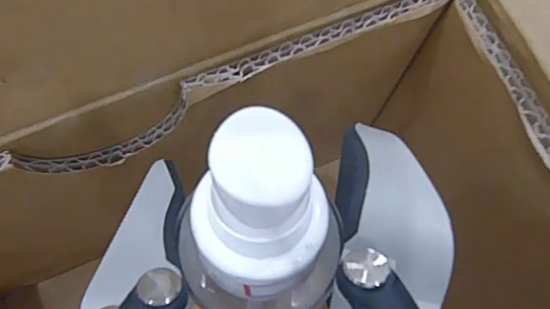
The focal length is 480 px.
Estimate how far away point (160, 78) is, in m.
0.140
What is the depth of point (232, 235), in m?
0.086
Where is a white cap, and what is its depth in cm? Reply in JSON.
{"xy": [258, 207], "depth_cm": 7.7}
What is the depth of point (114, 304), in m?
0.089
